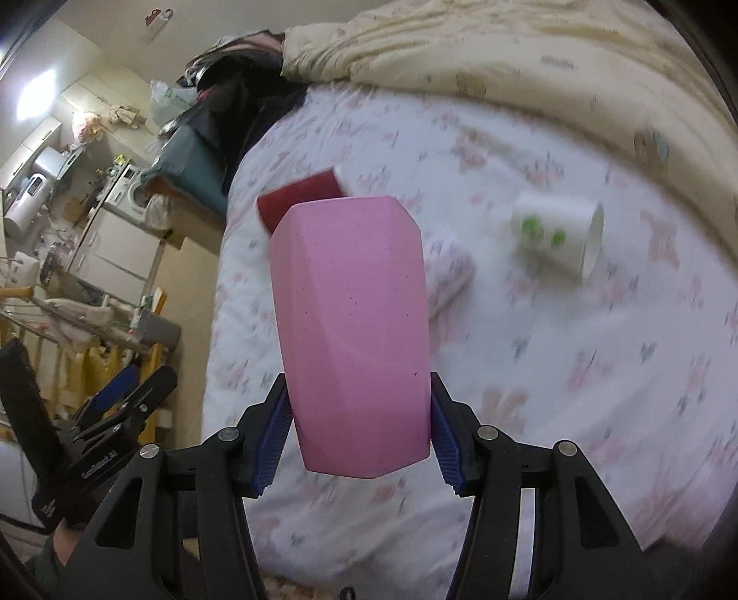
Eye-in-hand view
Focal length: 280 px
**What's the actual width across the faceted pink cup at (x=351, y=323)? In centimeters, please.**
~5 cm

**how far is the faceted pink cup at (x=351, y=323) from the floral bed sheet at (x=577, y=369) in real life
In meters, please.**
~0.22 m

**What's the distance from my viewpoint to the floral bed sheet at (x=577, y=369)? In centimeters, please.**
~18 cm

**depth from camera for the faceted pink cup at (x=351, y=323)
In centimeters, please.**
~8 cm

